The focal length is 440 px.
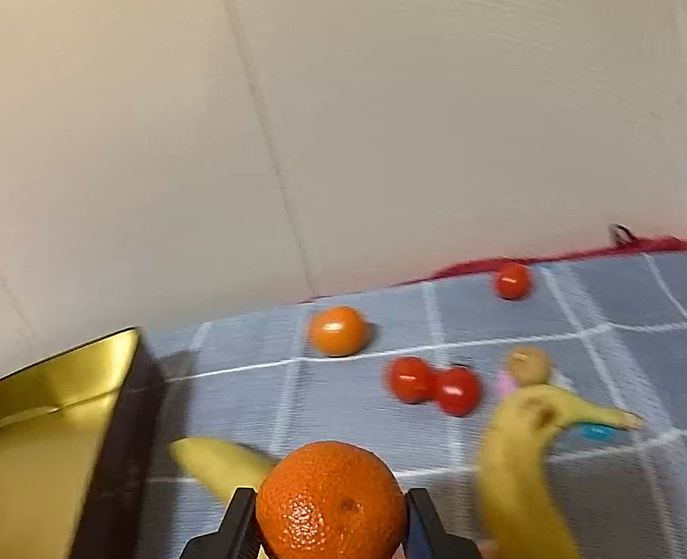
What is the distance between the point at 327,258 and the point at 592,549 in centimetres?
33.1

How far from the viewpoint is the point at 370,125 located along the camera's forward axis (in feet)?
1.18

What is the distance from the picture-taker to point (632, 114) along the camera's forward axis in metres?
0.32

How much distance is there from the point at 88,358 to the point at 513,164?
0.40 meters

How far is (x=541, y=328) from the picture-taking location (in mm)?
294

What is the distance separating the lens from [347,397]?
0.27 meters

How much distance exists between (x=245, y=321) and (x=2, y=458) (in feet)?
0.90

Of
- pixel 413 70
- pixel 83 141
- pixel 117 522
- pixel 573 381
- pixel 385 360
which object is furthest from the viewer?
pixel 83 141

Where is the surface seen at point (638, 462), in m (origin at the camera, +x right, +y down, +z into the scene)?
(0.158, 0.086, 0.178)

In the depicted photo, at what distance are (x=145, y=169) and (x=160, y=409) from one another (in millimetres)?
227

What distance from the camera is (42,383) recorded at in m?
0.32

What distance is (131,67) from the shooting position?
33.5 cm

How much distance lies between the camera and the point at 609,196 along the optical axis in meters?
0.36

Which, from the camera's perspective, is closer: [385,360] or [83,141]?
[385,360]

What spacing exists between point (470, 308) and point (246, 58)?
0.908 ft

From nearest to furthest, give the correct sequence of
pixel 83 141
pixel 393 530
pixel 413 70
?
1. pixel 393 530
2. pixel 413 70
3. pixel 83 141

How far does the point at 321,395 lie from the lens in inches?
11.01

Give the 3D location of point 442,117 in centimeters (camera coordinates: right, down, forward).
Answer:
(8.2, -14.1, 34.9)

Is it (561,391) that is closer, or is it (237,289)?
(561,391)

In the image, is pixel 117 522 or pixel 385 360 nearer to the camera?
pixel 117 522

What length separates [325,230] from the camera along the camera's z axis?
0.41 metres

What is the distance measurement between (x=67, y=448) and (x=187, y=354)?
5.29 inches

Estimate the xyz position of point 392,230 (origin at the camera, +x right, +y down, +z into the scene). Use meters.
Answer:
(0.044, -0.046, 0.401)
